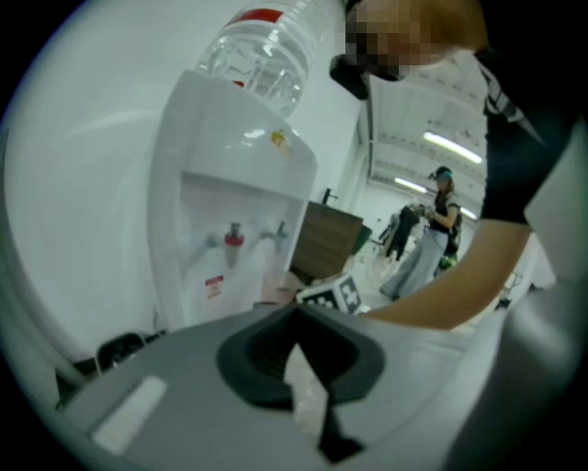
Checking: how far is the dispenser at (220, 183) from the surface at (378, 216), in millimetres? 6213
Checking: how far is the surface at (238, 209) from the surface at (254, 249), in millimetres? 100
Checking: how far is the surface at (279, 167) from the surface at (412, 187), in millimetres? 6008
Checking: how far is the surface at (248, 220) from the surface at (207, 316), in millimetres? 202
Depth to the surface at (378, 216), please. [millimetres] 5199
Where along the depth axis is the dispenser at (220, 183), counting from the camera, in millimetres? 160
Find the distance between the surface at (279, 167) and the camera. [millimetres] 195
